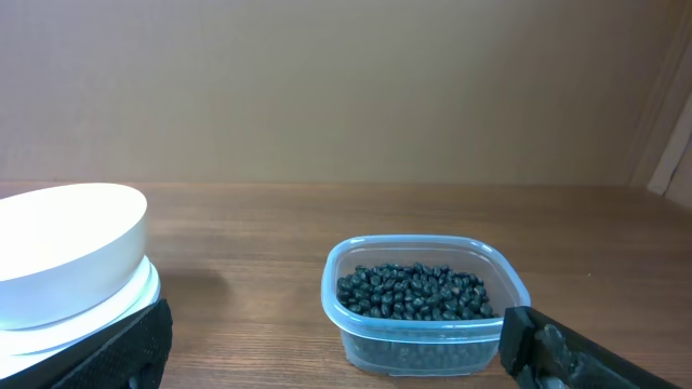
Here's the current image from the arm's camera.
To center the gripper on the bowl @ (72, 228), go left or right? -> Left
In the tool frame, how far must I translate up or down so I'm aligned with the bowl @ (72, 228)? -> Down by 0.120m
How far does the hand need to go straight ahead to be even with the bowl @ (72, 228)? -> 0.254m
